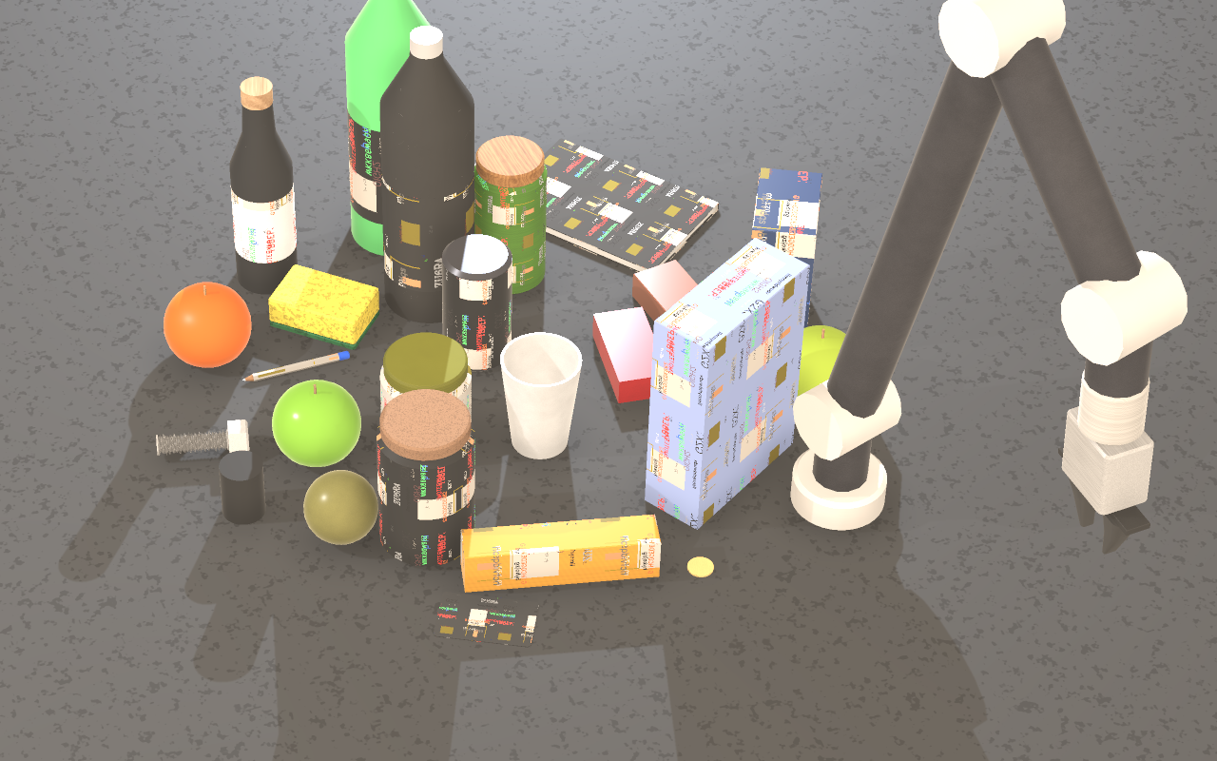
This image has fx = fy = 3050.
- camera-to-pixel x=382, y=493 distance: 2.7 meters.
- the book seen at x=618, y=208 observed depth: 3.1 meters.
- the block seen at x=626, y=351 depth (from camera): 2.9 meters.
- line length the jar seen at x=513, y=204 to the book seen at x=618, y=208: 0.2 meters.
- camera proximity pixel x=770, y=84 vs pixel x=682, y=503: Pixel x=682, y=503.
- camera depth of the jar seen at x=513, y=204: 2.9 meters.
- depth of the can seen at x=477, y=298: 2.8 meters.
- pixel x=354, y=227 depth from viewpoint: 3.0 meters.
